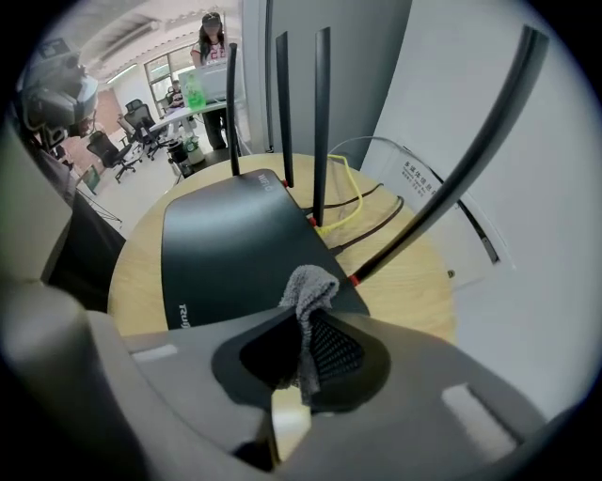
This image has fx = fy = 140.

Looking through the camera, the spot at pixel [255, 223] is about 151 mm away.
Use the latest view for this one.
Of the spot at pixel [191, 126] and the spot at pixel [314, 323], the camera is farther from the spot at pixel [191, 126].
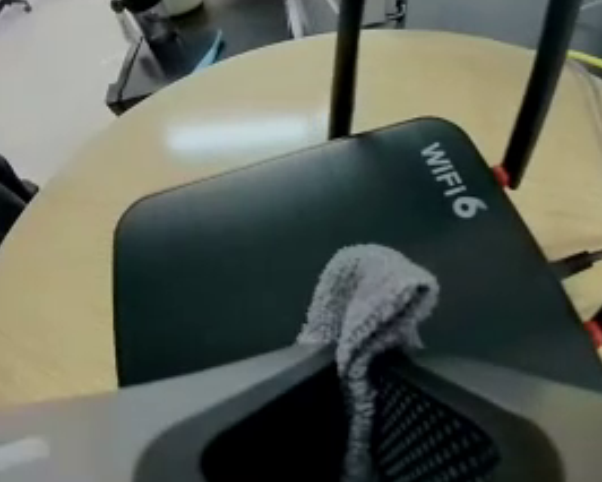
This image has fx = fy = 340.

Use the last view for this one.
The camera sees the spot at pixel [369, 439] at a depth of 114 mm.
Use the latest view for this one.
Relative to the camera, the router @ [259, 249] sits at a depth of 137 mm.
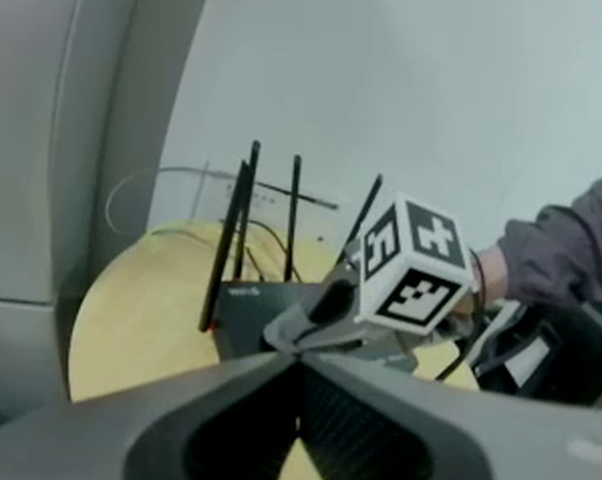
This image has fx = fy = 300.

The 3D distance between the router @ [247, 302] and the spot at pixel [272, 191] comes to 296 mm.
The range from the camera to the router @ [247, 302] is 359 mm.
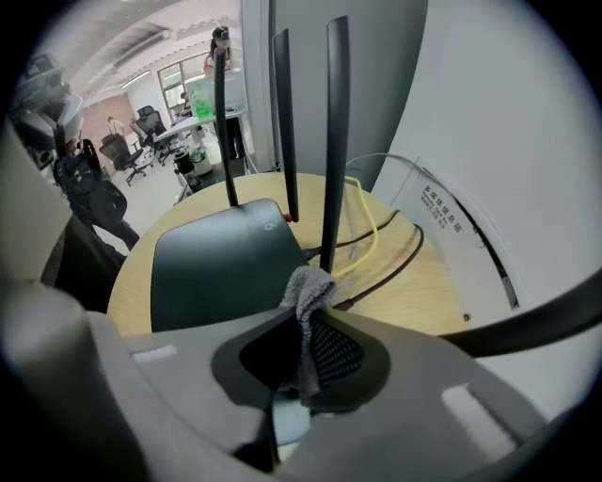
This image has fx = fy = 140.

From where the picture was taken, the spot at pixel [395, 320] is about 143 mm away.
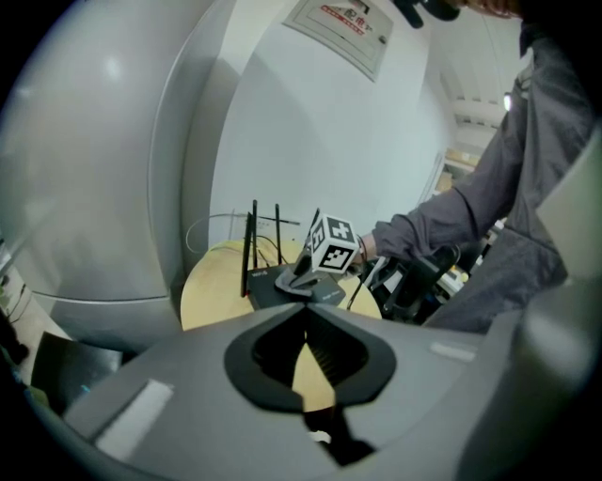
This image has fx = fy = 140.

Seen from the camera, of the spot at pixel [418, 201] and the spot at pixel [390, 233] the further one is the spot at pixel [418, 201].
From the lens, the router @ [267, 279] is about 347 mm away.
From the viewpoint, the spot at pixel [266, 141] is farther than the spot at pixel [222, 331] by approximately 371 mm.
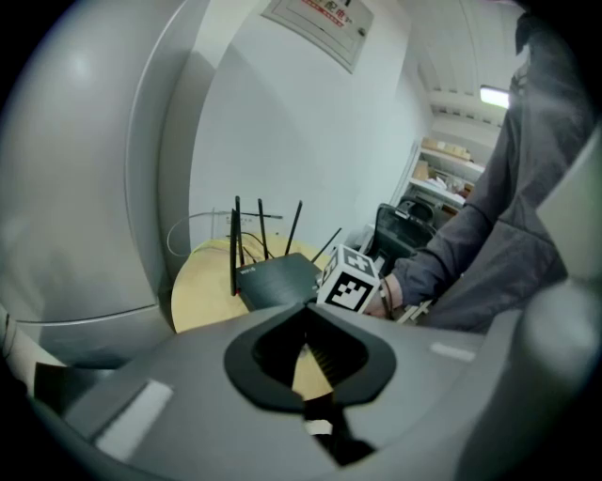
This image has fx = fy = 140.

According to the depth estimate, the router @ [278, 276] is 368 mm from the camera.
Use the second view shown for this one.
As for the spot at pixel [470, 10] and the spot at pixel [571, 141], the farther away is the spot at pixel [470, 10].
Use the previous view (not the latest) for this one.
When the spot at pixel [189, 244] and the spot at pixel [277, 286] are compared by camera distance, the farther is the spot at pixel [189, 244].
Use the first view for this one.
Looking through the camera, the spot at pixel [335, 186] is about 259 mm away.
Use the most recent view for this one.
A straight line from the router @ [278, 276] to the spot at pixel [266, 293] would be 72 mm long.
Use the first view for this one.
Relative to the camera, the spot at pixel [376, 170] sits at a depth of 343 mm.
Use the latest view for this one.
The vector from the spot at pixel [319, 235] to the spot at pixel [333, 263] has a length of 664 mm.
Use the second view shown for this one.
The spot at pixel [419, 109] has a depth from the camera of 205 mm.
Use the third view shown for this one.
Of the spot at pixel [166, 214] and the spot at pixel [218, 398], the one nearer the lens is the spot at pixel [218, 398].
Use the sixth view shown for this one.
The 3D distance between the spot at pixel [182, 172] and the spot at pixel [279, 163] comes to 423 mm.
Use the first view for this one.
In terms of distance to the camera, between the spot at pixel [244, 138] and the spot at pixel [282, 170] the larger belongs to the spot at pixel [244, 138].
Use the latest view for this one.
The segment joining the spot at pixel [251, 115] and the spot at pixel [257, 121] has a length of 30 mm.
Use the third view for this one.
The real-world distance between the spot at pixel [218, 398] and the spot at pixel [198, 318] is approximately 309 mm.
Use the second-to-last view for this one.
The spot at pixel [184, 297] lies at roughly 248 mm from the camera.
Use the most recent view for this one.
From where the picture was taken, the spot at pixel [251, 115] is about 372 mm away.
